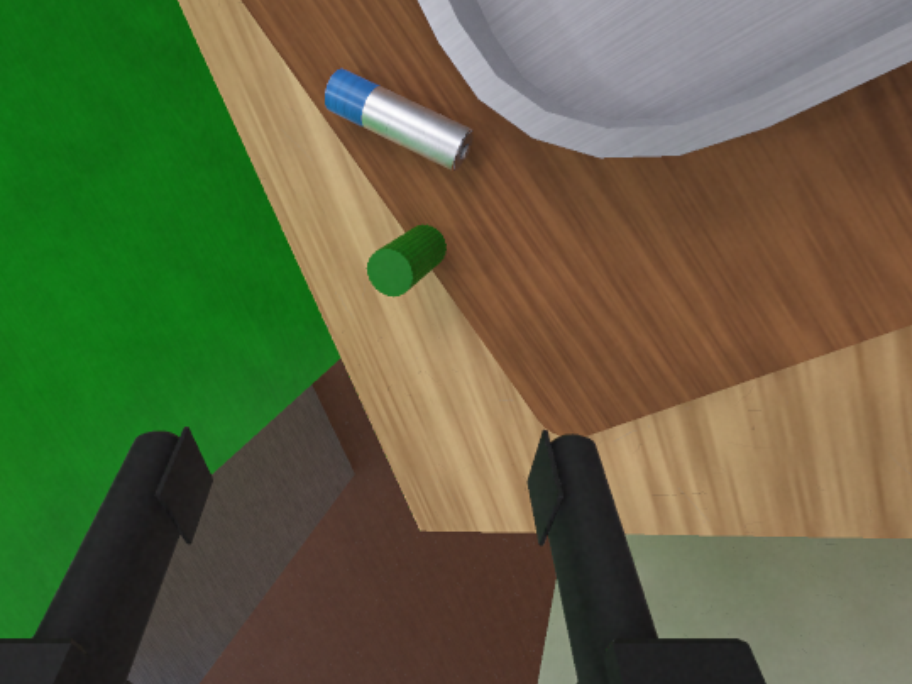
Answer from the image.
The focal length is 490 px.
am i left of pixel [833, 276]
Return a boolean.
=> true
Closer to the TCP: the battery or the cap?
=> cap
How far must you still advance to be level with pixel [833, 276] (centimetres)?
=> 4.2
